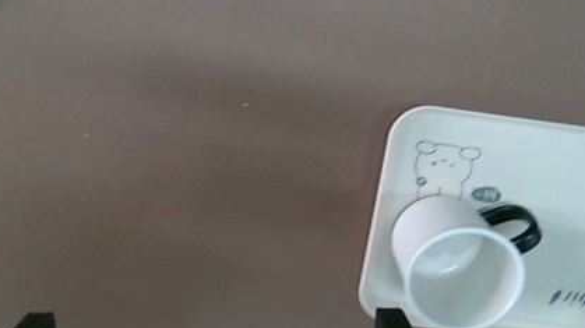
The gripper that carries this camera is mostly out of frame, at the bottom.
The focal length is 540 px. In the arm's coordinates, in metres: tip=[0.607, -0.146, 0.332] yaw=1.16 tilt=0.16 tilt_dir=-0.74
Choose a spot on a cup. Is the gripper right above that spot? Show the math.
Cup: at (461, 268)
Going straight down, the gripper lands at: (261, 96)
Gap right in the picture ~ 0.190 m
Gap up in the picture ~ -0.167 m
Picture right, in the arm's axes = (cos(yaw), sin(yaw)) = (cos(1.16), sin(1.16)) = (0.399, 0.917)
Picture up, in the arm's axes = (-sin(yaw), cos(yaw)) = (-0.917, 0.399)
Move = gap right * picture right + gap up * picture up = 0.190 * (0.399, 0.917) + (-0.167) * (-0.917, 0.399) = (0.229, 0.108) m
New position = tip + move = (0.607, -0.146) + (0.229, 0.108) = (0.836, -0.038) m
Distance to move = sqrt(0.229**2 + 0.108**2) = 0.253 m
Lined up (within 0.02 m)? 0.253 >= 0.02, so no
